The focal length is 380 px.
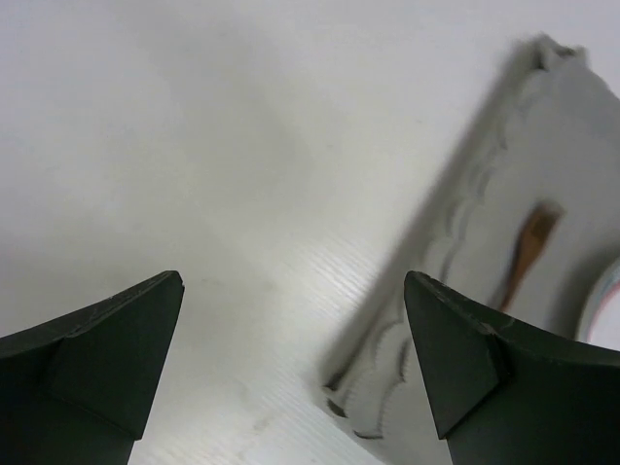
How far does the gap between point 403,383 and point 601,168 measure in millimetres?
246

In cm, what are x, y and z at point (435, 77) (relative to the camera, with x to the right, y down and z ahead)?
(9.8, -12.1, 29.6)

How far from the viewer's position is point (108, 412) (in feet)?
0.307

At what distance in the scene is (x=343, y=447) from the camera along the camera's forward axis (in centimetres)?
24.3

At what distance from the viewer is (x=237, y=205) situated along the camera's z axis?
0.244 metres

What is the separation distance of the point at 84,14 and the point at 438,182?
26.0cm

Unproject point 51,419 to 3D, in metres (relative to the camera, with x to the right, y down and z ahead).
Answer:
(-0.050, 0.036, 0.073)

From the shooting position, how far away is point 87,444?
0.085 metres

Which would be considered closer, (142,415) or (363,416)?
(142,415)

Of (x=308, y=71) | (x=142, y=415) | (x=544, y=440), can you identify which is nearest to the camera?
(x=544, y=440)

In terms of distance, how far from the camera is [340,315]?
25.2cm

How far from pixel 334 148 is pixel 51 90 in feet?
0.582

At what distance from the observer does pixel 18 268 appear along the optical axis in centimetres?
21.0

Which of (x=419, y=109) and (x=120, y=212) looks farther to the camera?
(x=419, y=109)

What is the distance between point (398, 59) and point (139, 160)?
20.0 centimetres

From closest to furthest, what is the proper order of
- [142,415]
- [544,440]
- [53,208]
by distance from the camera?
[544,440] → [142,415] → [53,208]

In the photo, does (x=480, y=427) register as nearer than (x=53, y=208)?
Yes

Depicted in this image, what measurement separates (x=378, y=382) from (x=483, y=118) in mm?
220

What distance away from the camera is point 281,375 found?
0.782 feet

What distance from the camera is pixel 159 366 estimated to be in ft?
0.413

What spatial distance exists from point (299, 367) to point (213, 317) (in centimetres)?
6.3

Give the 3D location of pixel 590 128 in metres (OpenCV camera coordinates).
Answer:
(0.229, -0.084, 0.306)

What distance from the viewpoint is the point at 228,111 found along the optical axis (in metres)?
0.251
